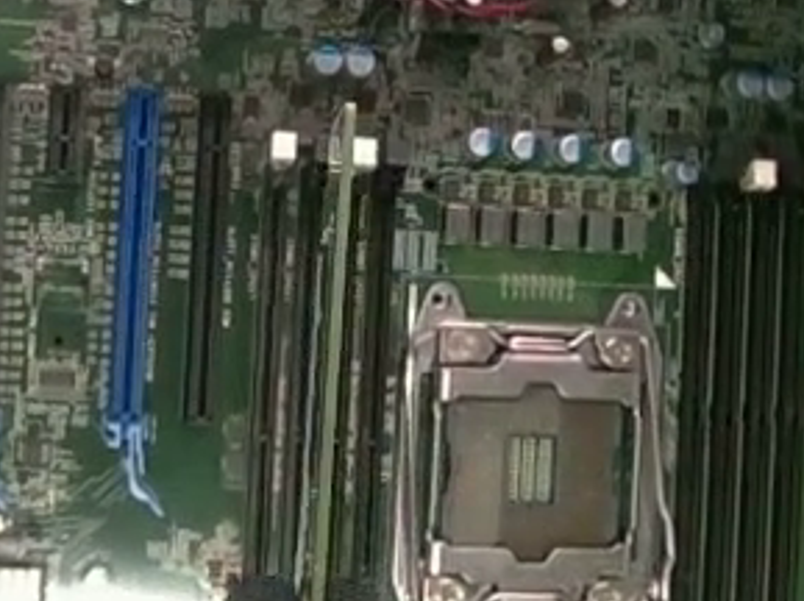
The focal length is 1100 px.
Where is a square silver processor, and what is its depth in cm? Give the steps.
Pixel: (527, 443)
Edge pixels: (399, 466), (663, 466)
Size in the image = 663 − 399 = 264 px
Real size ≈ 7.9 cm
Distance = focal length × real size / size in the image = 1100 × 7.9 / 264 = 32.9 cm
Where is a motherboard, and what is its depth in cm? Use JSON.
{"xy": [151, 276], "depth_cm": 30.8}
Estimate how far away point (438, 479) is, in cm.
30.9
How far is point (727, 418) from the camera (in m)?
0.32
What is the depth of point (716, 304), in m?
0.32
